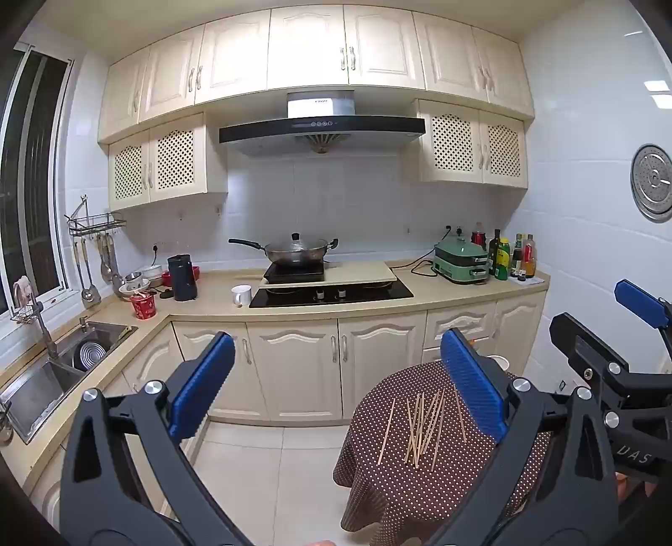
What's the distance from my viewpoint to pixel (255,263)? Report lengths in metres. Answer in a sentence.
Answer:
Looking through the camera, pixel (255,263) is about 1.598m away.
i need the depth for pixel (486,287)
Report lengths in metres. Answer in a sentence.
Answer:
Pixel (486,287) has a depth from the camera of 1.167m.
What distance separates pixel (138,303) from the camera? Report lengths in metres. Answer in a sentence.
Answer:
The picture puts pixel (138,303) at a depth of 0.910m.
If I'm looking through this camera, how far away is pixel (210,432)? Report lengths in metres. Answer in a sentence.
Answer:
Seen from the camera, pixel (210,432) lies at a depth of 1.130m.
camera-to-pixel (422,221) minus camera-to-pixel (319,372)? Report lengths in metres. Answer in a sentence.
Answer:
Depth-wise, pixel (422,221) exceeds pixel (319,372) by 0.425m.
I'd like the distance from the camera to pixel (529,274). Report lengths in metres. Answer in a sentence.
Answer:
Pixel (529,274) has a depth from the camera of 1.208m.
